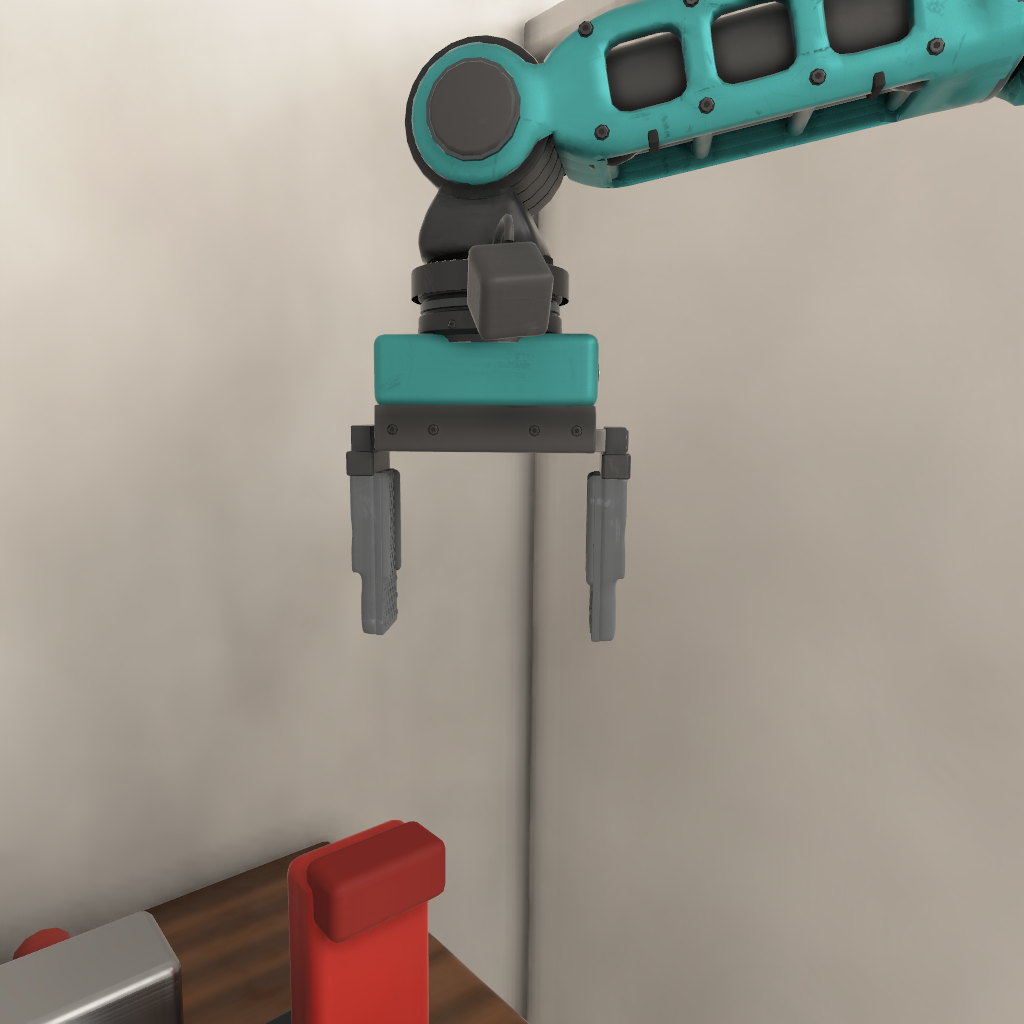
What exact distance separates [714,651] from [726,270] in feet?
1.18

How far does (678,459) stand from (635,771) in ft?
1.13

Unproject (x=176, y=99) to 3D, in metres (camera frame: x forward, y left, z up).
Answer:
(0.623, 0.276, 0.339)

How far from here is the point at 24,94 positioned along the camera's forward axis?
557 mm

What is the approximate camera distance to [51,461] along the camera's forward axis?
0.59 meters

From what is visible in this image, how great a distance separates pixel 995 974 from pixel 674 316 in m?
0.60

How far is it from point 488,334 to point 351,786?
67.1cm

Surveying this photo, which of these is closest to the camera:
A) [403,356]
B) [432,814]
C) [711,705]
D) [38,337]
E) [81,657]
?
[403,356]

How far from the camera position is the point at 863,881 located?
0.64 metres

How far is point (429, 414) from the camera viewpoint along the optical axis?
323 millimetres

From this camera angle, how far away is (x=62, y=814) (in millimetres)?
622

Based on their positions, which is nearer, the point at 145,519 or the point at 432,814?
the point at 145,519

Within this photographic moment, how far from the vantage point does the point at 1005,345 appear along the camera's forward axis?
0.53 m

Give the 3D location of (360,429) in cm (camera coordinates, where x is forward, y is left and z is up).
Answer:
(33.6, 6.7, 3.7)

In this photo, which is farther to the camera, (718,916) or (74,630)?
(718,916)

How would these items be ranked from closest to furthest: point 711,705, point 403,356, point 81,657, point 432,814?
point 403,356
point 81,657
point 711,705
point 432,814

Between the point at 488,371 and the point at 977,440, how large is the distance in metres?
0.42

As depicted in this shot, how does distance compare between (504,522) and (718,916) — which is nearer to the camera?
(718,916)

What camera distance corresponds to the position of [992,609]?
1.812ft

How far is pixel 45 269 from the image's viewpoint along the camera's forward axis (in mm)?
576

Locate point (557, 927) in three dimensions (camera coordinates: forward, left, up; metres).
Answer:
(0.947, -0.057, -0.519)

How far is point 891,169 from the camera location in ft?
1.91

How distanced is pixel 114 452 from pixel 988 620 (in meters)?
0.69
